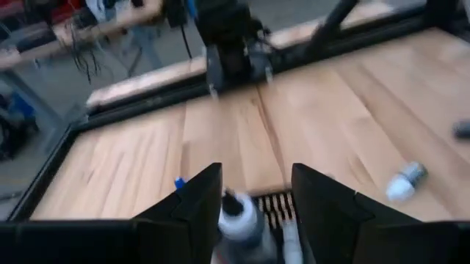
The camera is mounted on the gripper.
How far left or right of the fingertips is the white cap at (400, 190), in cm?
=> Right: 14.8 cm.
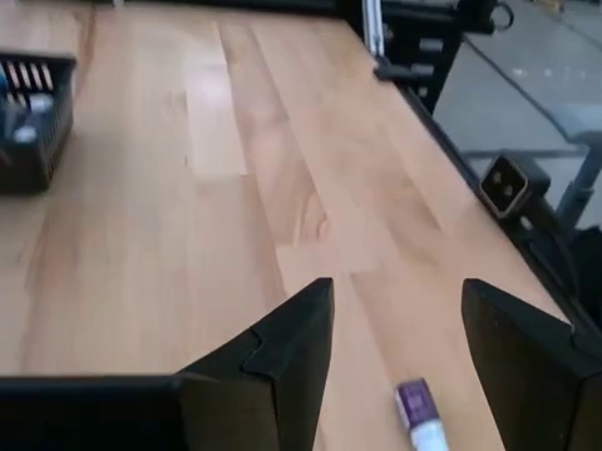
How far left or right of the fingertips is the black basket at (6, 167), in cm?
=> Left: 22.8 cm.
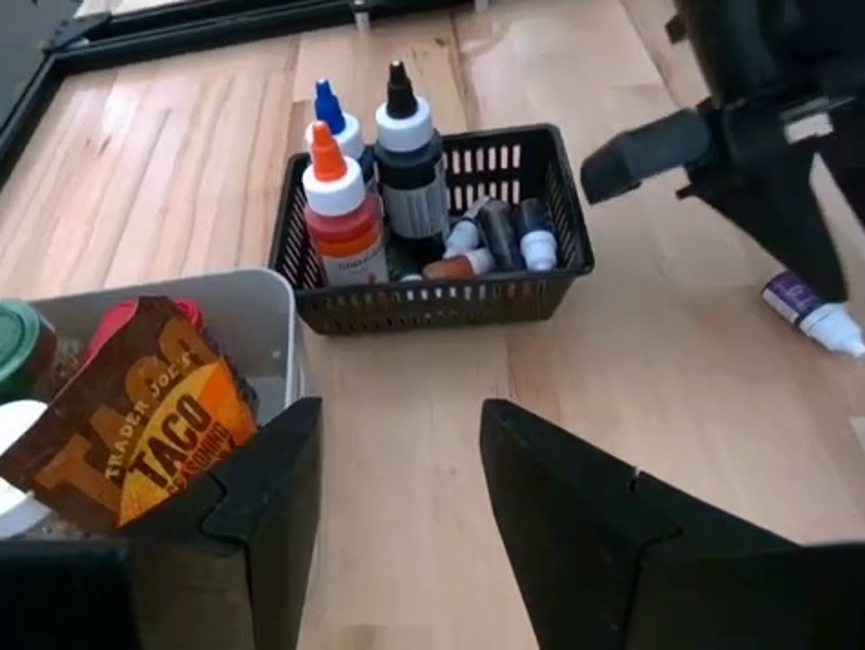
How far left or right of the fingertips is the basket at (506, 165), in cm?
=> Right: 7.6 cm.
